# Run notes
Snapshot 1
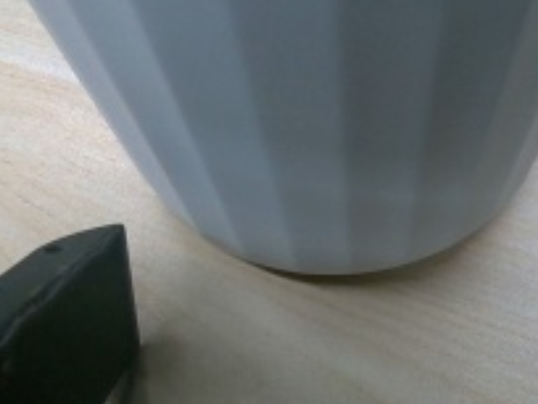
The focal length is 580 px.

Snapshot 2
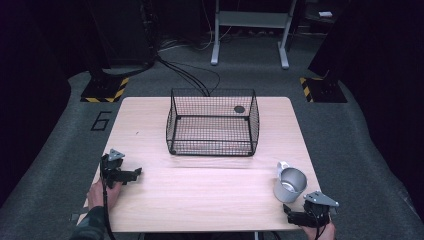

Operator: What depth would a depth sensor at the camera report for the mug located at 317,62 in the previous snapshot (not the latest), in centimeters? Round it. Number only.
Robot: 5
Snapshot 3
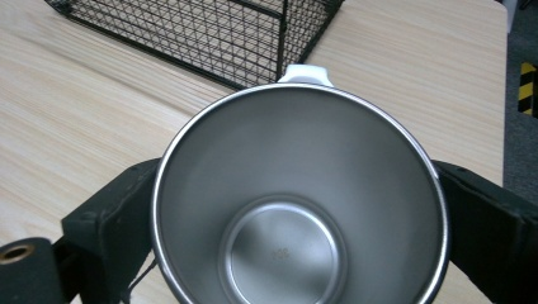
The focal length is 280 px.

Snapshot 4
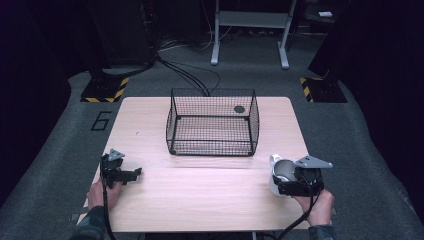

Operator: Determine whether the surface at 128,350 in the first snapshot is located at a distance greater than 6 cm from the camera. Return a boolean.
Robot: true
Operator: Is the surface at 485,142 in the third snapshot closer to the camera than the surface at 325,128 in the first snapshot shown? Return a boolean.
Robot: false
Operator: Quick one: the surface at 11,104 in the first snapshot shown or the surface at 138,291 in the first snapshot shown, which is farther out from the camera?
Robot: surface at 11,104 in the first snapshot shown
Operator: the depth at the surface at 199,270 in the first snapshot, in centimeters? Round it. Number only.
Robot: 11
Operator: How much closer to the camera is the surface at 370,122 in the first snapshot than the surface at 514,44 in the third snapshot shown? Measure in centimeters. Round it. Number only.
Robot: 137
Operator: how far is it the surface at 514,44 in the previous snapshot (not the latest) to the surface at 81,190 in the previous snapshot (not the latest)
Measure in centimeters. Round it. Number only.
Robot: 196
